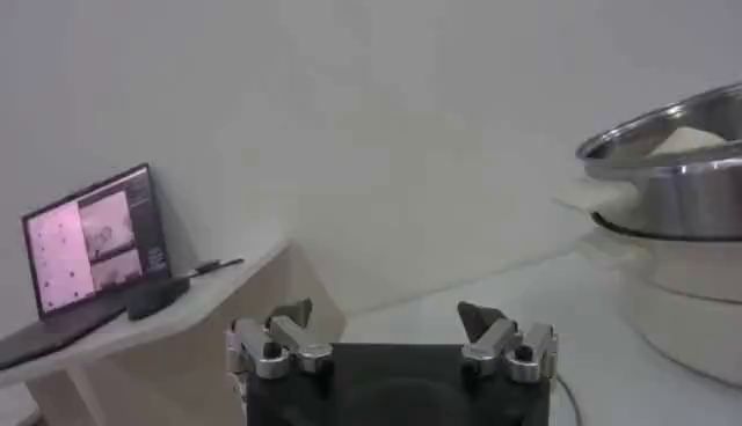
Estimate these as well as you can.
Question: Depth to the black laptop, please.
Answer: About 32.6 in.

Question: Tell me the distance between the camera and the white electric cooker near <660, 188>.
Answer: The depth is 11.9 in.

